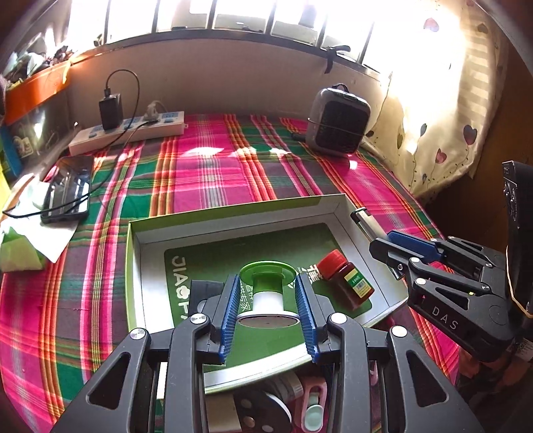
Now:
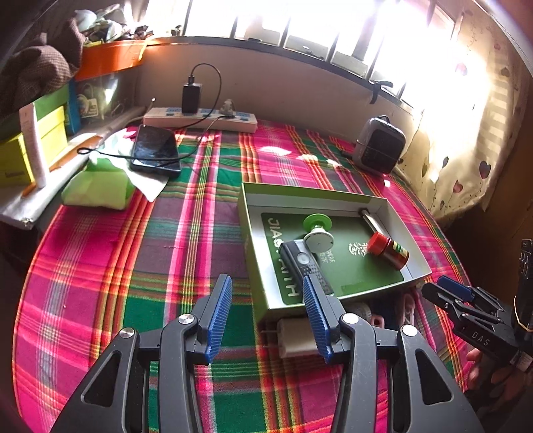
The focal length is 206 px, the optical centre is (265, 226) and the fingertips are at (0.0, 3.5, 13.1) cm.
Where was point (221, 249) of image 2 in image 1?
[119, 308]
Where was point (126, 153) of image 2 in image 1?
[40, 205]
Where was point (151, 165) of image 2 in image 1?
[58, 213]
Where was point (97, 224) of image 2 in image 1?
[27, 288]
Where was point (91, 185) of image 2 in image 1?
[11, 253]
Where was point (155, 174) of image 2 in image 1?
[65, 221]
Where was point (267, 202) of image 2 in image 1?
[172, 235]
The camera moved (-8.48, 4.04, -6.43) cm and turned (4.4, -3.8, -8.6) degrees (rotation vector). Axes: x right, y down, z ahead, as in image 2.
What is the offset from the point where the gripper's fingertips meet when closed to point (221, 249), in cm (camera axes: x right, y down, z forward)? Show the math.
In image 1: (119, 308)
Lens distortion: too large to triangulate
Depth ~ 20.5 cm
Right of the camera ~ -4.6 cm
Down from the camera ~ 2.4 cm
From the fingertips = (right, down, depth) - fingertips = (-4.6, 2.4, 20.5) - (0.0, 3.5, 13.1) = (-4.6, -1.1, 7.4) cm
Would closing now pinch that exact spot? no
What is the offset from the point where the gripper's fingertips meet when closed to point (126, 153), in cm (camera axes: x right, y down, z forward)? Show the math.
In image 1: (40, 205)
Lens distortion: too large to triangulate
Depth ~ 22.2 cm
Right of the camera ~ -19.1 cm
Down from the camera ~ -10.0 cm
From the fingertips = (right, down, depth) - fingertips = (-19.1, -10.0, 22.2) - (0.0, 3.5, 13.1) = (-19.1, -13.5, 9.1) cm
Would closing now pinch that exact spot? no
